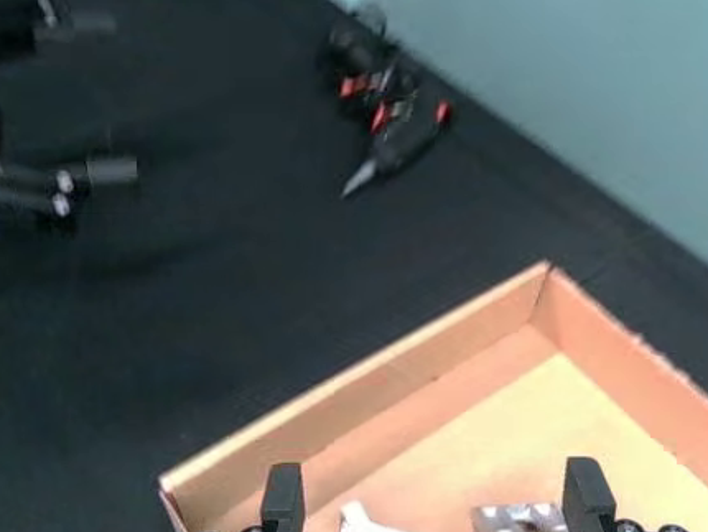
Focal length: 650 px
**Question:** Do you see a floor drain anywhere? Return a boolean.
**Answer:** False

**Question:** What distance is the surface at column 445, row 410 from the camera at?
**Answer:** Depth: 0.301 metres.

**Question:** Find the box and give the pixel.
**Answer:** column 372, row 392

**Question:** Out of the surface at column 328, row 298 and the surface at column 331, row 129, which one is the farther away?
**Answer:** That's the surface at column 331, row 129.

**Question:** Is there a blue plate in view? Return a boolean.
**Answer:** False

